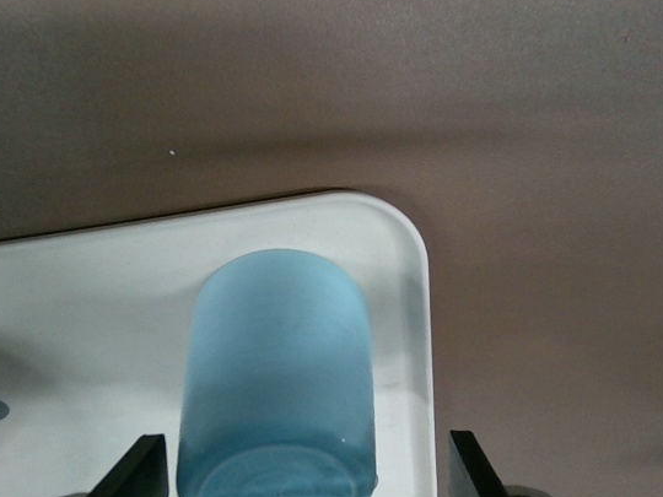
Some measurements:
Query: How far away from the fingertips is the light blue cup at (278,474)?
1: 42 millimeters
2: 10 millimeters
3: 16 millimeters
4: 26 millimeters
Result: 1
